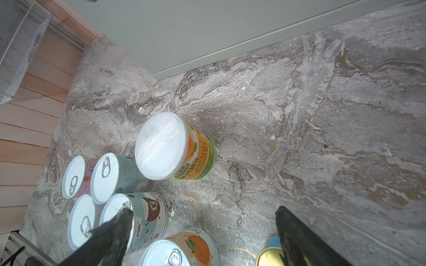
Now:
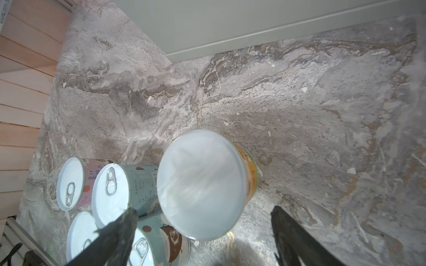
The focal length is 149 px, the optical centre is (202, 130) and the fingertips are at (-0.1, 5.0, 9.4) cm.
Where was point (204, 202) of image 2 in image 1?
[162, 153]
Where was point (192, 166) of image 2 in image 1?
[155, 134]
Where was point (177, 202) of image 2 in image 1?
[146, 158]
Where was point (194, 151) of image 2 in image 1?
[157, 125]
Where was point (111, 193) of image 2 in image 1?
[105, 175]
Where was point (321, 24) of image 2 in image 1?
[249, 45]
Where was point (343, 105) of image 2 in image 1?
[266, 95]
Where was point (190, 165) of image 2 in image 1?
[154, 133]
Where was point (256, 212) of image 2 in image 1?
[214, 179]
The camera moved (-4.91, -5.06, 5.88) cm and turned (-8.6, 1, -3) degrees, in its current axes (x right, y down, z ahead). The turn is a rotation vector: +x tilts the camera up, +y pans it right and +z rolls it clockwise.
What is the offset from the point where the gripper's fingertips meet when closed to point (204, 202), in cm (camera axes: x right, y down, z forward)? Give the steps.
In image 1: (162, 153)
Lens distortion: small
With the camera's turn undone = (162, 153) rotated by (8.6, -1, 3) degrees = (159, 128)
Parallax in y = 128 - 202 = -74 px
Pixels from centre = 128 - 130 = -2 px
Depth = (focal length * move down - pixels from centre * move ahead) / parallax = (149 * (-5.06) - (-2) * 5.88) / (-74) = (-753.94 - (-11.76)) / (-74) = -742.18 / (-74) = 10.0 cm
Right of the camera ~ 0.1 cm
Down from the camera ~ 4.6 cm
Offset = (right, down, depth) - fingertips = (0.1, 4.6, 10.0) - (-0.1, 5.0, 9.4) = (0.2, -0.4, 0.6) cm
Would the fingertips close on that exact spot? maybe
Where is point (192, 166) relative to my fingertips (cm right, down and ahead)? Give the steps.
In image 1: (155, 134)
Lens distortion: small
With the camera's turn undone = (155, 134) rotated by (8.6, -1, 3) degrees = (152, 109)
Parallax in y = 109 - 166 = -57 px
Pixels from centre = 109 - 130 = -21 px
Depth = (focal length * move down - pixels from centre * move ahead) / parallax = (149 * (-5.06) - (-21) * 5.88) / (-57) = (-753.94 - (-123.48)) / (-57) = -630.46 / (-57) = 11.1 cm
Right of the camera ~ -0.8 cm
Down from the camera ~ 2.5 cm
Offset = (right, down, depth) - fingertips = (-0.8, 2.5, 11.1) - (-0.1, 5.0, 9.4) = (-0.7, -2.5, 1.7) cm
Would the fingertips close on that exact spot? no
